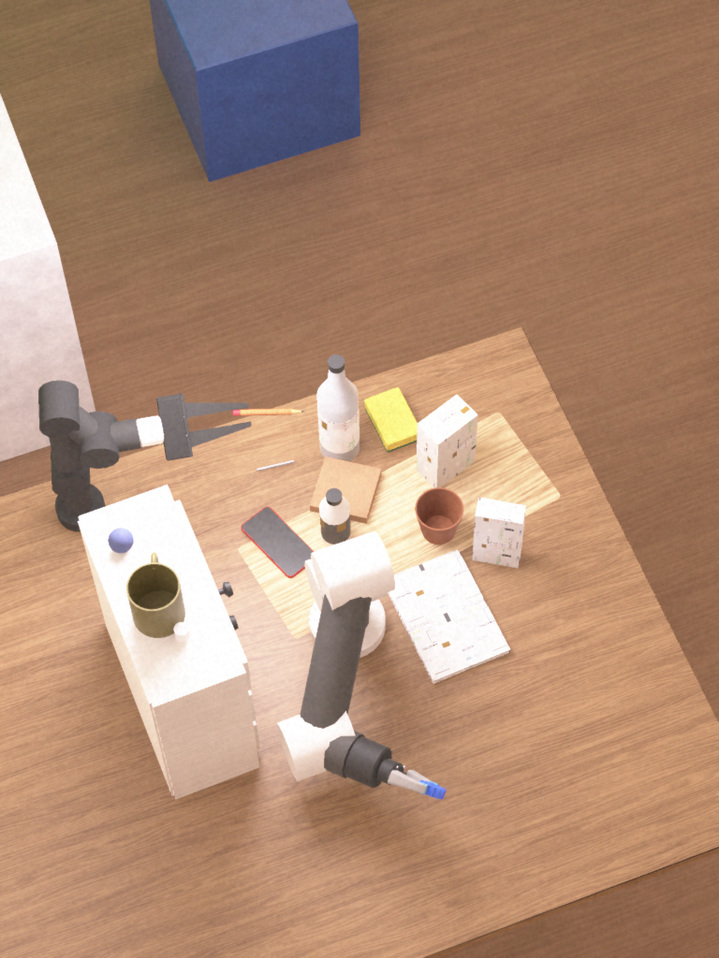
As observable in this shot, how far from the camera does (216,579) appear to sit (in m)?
3.959

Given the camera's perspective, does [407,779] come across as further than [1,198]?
No

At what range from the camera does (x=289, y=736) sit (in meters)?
3.625

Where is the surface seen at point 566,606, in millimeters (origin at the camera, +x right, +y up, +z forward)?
(379, -233, 3922)

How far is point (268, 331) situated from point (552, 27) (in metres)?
1.218

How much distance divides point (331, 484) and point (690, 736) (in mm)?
812

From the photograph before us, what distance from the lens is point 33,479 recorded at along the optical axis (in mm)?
5082

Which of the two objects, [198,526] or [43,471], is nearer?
[198,526]

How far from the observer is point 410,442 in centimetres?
408.8

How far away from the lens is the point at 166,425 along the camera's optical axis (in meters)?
3.758

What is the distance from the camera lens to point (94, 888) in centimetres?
367.1

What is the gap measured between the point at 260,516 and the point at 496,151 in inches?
73.39

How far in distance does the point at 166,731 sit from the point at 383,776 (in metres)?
0.379

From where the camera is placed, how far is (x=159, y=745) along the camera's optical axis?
3549mm

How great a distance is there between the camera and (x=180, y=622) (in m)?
3.441

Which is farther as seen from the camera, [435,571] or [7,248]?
[7,248]

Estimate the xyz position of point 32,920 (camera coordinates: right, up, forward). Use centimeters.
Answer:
(-55.5, -74.9, 364.5)
